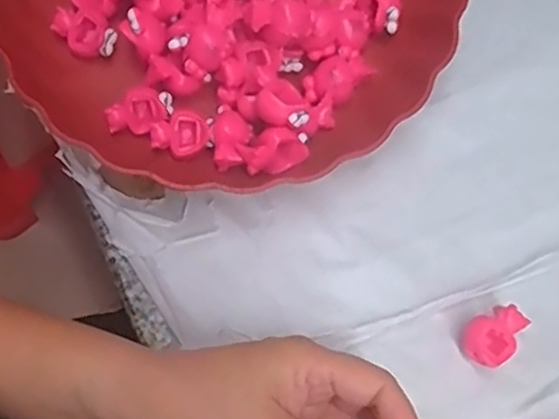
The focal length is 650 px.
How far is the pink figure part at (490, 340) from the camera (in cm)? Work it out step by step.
Edges: (519, 309), (469, 360)
True size ≈ 3.6 cm
Size in the image = √((519 − 469)² + (360 − 309)²) = 71 px
Depth = focal length × true size ÷ size in the image = 650 × 3.6 ÷ 71 = 33.0 cm
